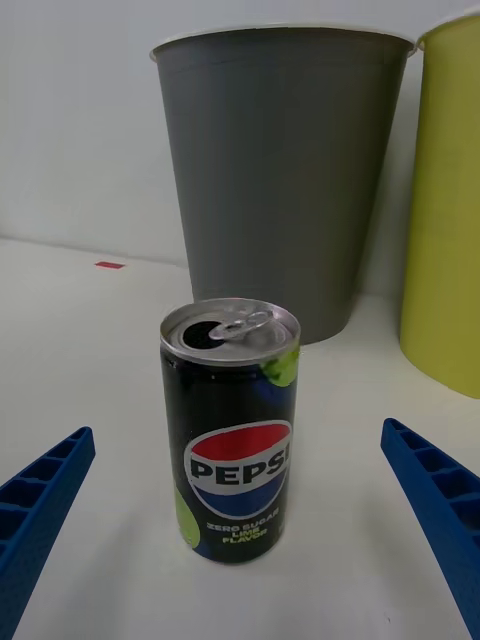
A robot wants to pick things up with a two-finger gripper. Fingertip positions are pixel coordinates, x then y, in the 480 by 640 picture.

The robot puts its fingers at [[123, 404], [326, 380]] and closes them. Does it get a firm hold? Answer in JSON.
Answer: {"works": true}

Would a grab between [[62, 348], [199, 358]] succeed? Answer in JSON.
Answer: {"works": false, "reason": "finger_hits_object"}

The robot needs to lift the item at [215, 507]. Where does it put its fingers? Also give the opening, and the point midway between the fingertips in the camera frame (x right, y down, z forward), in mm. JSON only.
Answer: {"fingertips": [[136, 391], [320, 389]], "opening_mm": 73, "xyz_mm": [-3, 27, 156]}

